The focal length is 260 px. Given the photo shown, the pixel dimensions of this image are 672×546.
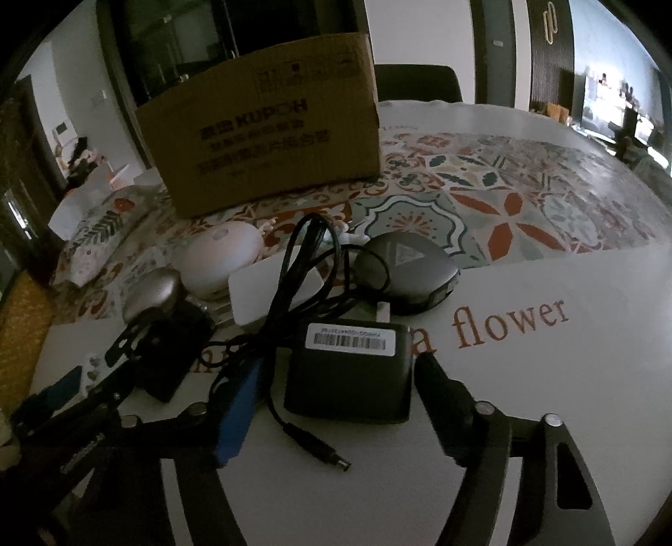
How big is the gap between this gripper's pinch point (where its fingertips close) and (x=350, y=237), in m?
0.077

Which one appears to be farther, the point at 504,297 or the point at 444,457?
the point at 504,297

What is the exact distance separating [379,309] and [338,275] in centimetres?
5.0

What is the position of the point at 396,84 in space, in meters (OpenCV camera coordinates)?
(0.176, -0.635, 0.605)

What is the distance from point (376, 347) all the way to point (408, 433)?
0.046 m

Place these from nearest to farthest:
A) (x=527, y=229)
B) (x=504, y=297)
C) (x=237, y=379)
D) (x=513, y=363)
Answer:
(x=237, y=379)
(x=513, y=363)
(x=504, y=297)
(x=527, y=229)

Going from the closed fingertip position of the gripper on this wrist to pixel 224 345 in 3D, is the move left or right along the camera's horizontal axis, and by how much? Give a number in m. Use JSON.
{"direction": "left", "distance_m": 0.071}

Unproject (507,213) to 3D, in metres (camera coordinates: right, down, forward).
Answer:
(0.148, -0.067, 0.188)

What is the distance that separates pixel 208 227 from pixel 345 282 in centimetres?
17.7

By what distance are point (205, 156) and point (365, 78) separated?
0.161 meters

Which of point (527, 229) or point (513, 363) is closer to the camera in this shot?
point (513, 363)

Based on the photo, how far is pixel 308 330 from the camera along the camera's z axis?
0.107 meters

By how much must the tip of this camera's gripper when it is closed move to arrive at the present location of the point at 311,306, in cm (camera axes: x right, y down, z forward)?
(-1.6, -2.8, 0.0)

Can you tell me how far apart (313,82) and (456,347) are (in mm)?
218

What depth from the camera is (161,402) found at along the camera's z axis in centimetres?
12.5

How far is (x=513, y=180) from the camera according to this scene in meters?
0.224

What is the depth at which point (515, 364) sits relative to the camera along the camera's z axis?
11.2cm

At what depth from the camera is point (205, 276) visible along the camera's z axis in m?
0.155

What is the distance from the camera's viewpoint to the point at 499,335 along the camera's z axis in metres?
0.124

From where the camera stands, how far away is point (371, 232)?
19.3 centimetres

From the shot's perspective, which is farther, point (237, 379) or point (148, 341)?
point (148, 341)

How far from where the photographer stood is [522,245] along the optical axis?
163 mm

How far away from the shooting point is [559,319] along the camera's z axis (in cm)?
12.0

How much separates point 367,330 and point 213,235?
131mm

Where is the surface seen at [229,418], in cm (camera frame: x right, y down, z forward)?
(-3.5, 4.1, 6.9)

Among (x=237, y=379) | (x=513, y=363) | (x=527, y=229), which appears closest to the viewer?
(x=237, y=379)

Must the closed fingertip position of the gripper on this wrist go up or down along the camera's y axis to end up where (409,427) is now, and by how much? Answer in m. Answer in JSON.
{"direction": "down", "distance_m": 0.027}
